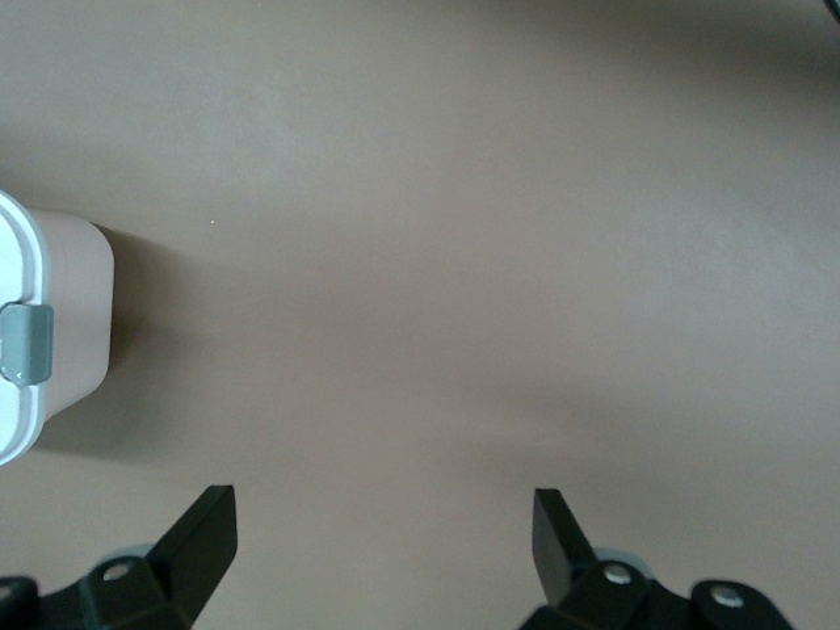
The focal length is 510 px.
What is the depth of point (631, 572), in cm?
10.3
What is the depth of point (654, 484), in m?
0.564
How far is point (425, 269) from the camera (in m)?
0.533
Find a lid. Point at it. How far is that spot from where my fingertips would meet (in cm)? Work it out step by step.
Where the fingertips would meet: at (389, 502), depth ≈ 16.4 cm
Lid: at (24, 256), depth ≈ 39.0 cm
Forward = object depth − fingertip depth = 39.0 − 16.4 = 22.6 cm
Right of the fingertips ≈ -29.9 cm
Down from the fingertips ≈ -10.7 cm
Distance = √(forward² + right² + down²) = √(22.6² + (-29.9)² + (-10.7)²) = 39.0 cm
